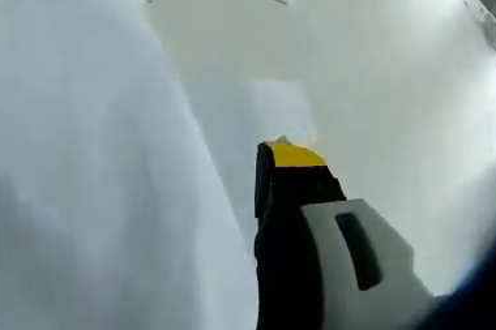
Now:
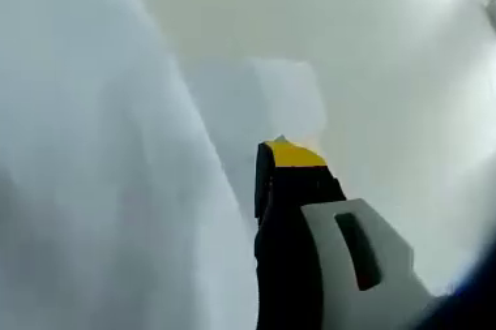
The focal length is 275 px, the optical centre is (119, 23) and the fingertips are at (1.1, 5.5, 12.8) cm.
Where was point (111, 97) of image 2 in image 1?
[115, 111]
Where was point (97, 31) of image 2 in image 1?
[103, 50]
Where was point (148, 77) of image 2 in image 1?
[151, 94]
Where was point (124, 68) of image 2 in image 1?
[129, 85]
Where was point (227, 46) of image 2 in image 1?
[226, 67]
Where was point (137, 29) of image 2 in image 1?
[142, 48]
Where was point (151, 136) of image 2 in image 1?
[152, 148]
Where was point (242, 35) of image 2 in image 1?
[240, 57]
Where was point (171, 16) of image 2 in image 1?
[174, 37]
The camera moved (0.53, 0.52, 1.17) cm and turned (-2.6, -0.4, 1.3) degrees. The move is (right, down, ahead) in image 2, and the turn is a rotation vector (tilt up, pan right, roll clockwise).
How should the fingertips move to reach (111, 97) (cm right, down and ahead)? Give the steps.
In image 1: (115, 111)
Lens distortion: small
With the camera's turn undone = (115, 111) rotated by (2.6, 0.4, -1.3) degrees = (119, 97)
Disparity in x = 119 - 111 = 8 px, too small to triangulate
Depth ≈ 15.0 cm
Right of the camera = (x - centre x) × depth / focal length = (111 - 119) × 15.0 / 275 = -0.4 cm
Down from the camera = (y - centre y) × depth / focal length = (97 - 23) × 15.0 / 275 = 4.0 cm
From the fingertips = (right, down, depth) - fingertips = (-0.4, 4.0, 15.0) - (1.1, 5.5, 12.8) = (-1.5, -1.5, 2.2) cm
Between the fingers? no
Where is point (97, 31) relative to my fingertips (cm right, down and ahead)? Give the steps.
In image 1: (103, 50)
Lens distortion: small
With the camera's turn undone = (103, 50) rotated by (2.6, 0.4, -1.3) degrees = (105, 38)
Disparity in x = 105 - 97 = 8 px, too small to triangulate
Depth ≈ 18.1 cm
Right of the camera = (x - centre x) × depth / focal length = (97 - 119) × 18.1 / 275 = -1.4 cm
Down from the camera = (y - centre y) × depth / focal length = (31 - 23) × 18.1 / 275 = 0.5 cm
From the fingertips = (right, down, depth) - fingertips = (-1.4, 0.5, 18.1) - (1.1, 5.5, 12.8) = (-2.5, -5.0, 5.3) cm
Between the fingers? no
